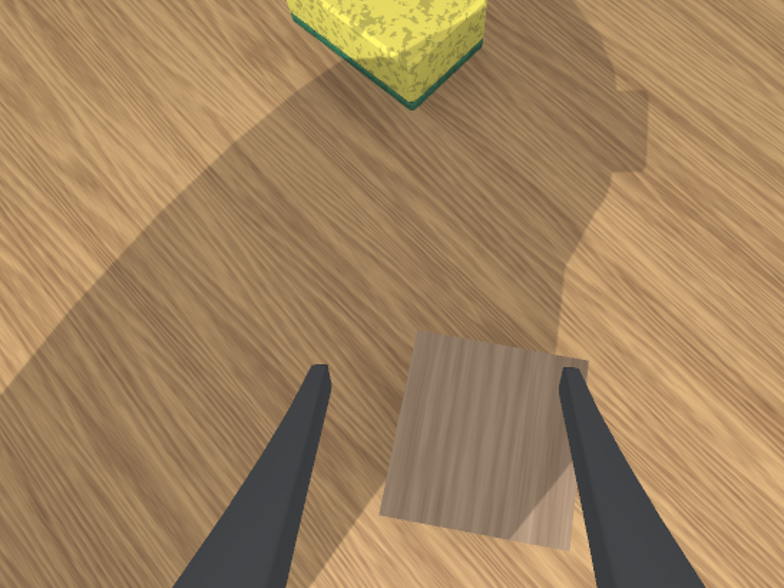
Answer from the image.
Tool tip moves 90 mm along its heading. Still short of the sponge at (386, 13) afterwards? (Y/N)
Y

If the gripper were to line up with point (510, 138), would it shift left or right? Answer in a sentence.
With respect to the fingers, point (510, 138) is located on the right.

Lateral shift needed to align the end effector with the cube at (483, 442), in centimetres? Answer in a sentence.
The sideways correction needed to align the end effector with the cube at (483, 442) is 1.2 cm right.

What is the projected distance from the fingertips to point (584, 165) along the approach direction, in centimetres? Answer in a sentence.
Moving straight along its axis, the tool tip reaches the level of point (584, 165) after 15.9 cm.

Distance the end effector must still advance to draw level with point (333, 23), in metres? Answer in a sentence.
To be level with point (333, 23), the gripper must still advance 0.199 m.

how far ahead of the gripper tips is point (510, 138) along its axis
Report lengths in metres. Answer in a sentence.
The along-axis distance from the fingertips to point (510, 138) works out to 0.173 m.

